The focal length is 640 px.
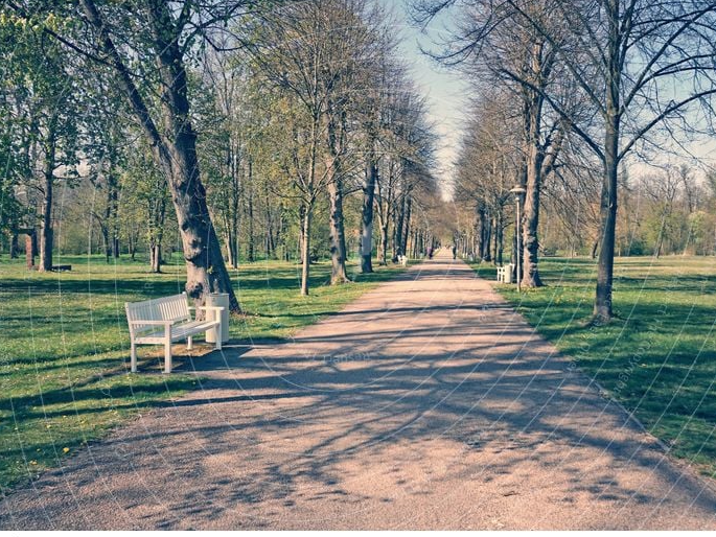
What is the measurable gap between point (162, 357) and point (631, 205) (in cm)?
1536

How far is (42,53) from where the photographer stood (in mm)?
9845

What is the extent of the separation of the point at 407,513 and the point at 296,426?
2.51m

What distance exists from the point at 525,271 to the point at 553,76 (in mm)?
9389

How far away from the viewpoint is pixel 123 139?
1145 centimetres

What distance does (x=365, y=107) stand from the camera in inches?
1067

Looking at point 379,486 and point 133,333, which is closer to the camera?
point 379,486

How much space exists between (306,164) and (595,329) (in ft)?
45.1

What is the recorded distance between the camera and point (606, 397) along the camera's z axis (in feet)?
27.0

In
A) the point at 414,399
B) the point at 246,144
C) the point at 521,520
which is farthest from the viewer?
the point at 246,144

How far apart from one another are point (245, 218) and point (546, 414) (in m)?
40.5

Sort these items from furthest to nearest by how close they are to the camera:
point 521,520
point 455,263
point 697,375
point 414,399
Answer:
point 455,263 > point 697,375 > point 414,399 > point 521,520

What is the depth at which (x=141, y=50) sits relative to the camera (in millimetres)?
10710

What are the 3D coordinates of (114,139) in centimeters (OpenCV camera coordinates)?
(-412, -218, 1087)

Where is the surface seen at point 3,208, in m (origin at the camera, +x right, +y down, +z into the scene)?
(-7.54, -1.28, 13.67)

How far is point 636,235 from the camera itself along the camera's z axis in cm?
1605

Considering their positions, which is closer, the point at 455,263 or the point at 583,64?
the point at 583,64

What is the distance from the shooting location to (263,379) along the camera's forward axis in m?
9.19

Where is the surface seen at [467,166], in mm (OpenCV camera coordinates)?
(7212, -6687, 41994)

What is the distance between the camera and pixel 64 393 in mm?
8467

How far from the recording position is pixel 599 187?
21.8 m

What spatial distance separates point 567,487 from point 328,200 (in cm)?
2767

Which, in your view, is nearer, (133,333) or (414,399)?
(414,399)
